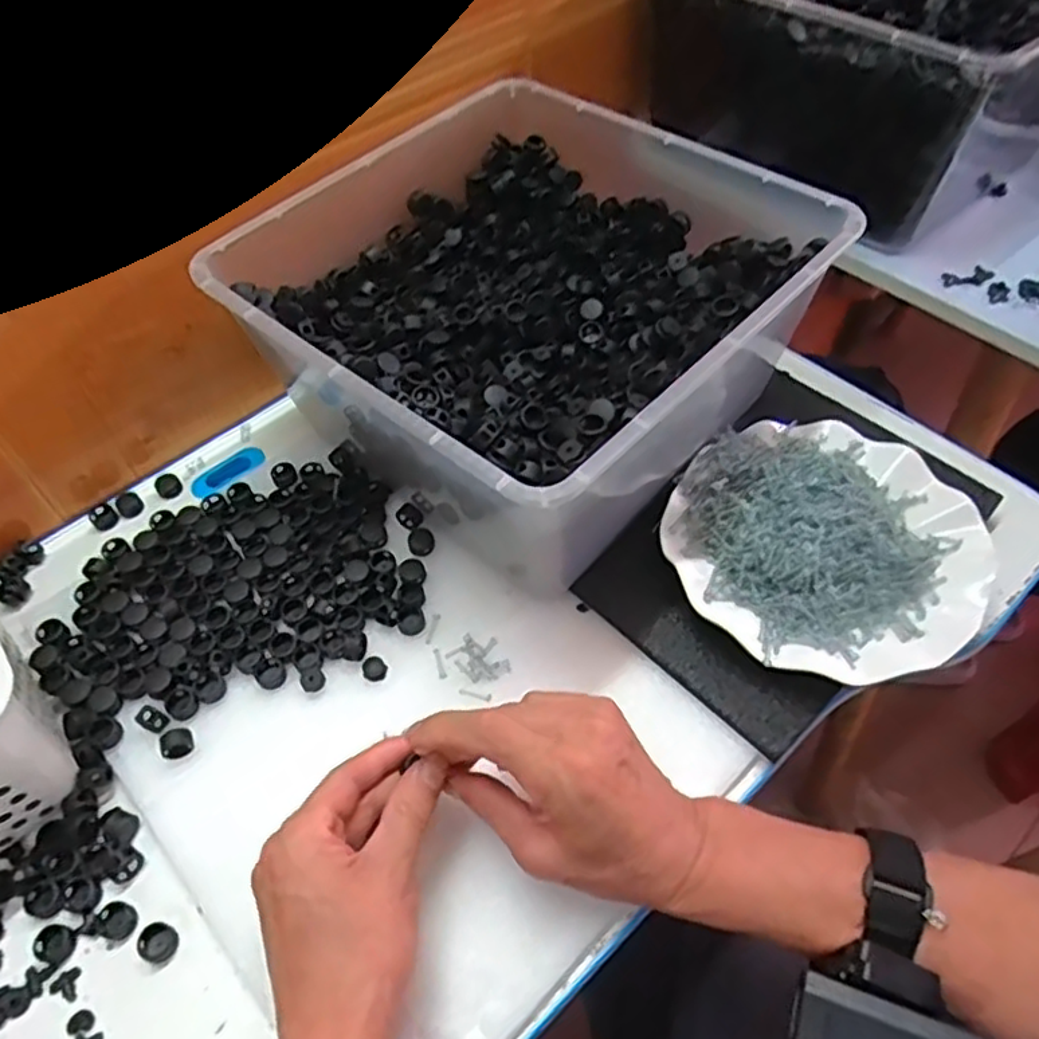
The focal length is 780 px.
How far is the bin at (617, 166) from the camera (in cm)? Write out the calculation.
Edges: (491, 567), (853, 204)
Actual span ≈ 34.3 cm
Span in the image = √((853 − 491)² + (567 − 204)²) = 513 px
Distance from the camera = focal length × actual span / span in the image = 780 × 34.3 / 513 = 52.2 cm
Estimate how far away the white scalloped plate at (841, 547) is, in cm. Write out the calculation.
Edges: (660, 547), (994, 547)
Actual span ≈ 20.5 cm
Span in the image = 994 − 660 = 334 px
Distance from the camera = focal length × actual span / span in the image = 780 × 20.5 / 334 = 47.9 cm
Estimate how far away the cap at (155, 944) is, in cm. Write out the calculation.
Edges: (157, 922), (157, 966)
Actual span ≈ 2.2 cm
Span in the image = 966 − 922 = 44 px
Distance from the camera = focal length × actual span / span in the image = 780 × 2.2 / 44 = 39.0 cm
